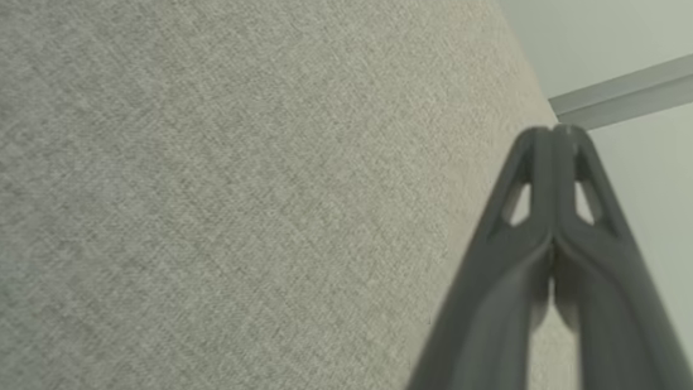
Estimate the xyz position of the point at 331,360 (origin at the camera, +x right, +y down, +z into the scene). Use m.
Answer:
(-0.003, 0.054, 0.222)

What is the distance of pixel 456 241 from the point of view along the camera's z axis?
0.945ft

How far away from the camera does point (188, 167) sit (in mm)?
196

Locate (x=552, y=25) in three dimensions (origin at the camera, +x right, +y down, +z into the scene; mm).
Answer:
(247, -208, 708)

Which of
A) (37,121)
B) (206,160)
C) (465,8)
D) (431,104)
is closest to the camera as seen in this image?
(37,121)

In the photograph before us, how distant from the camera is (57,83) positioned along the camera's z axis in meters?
0.174

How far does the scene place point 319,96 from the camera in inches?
9.46

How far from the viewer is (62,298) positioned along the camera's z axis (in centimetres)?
16.8

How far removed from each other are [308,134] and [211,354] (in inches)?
3.11

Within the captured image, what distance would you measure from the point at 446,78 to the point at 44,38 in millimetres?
188

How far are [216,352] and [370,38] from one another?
5.59 inches

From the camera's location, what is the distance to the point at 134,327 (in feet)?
0.587

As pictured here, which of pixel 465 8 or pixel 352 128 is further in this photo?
pixel 465 8

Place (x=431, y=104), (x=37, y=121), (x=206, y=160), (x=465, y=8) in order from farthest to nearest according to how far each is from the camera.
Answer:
1. (x=465, y=8)
2. (x=431, y=104)
3. (x=206, y=160)
4. (x=37, y=121)

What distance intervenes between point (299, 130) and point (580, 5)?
1.869ft

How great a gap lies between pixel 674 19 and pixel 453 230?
0.527 m

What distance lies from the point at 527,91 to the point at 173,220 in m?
0.280

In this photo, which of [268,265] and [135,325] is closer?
[135,325]

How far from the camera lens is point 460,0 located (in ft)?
1.144

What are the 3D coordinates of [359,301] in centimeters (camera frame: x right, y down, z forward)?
(0.6, 3.8, 23.6)

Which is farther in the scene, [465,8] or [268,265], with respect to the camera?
[465,8]

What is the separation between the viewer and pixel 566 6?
2.246 ft

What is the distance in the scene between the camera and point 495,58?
0.367 meters
